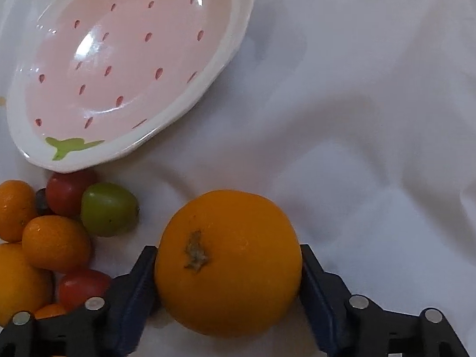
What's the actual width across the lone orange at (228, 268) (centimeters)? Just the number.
5.4
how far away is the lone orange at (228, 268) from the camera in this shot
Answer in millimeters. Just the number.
83
